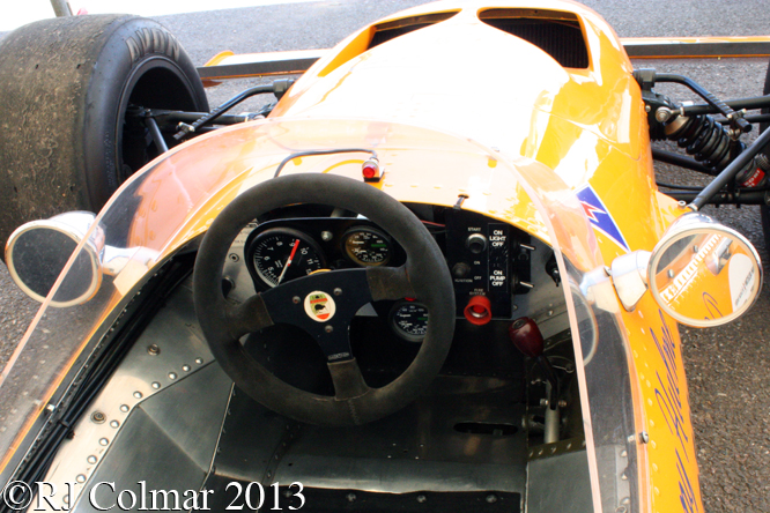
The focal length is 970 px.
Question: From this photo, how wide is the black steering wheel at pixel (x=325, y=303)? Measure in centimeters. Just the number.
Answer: 28.9

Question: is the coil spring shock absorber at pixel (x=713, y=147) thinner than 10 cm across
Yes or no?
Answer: Yes

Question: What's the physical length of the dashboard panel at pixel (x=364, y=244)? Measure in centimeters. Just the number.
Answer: 39.8

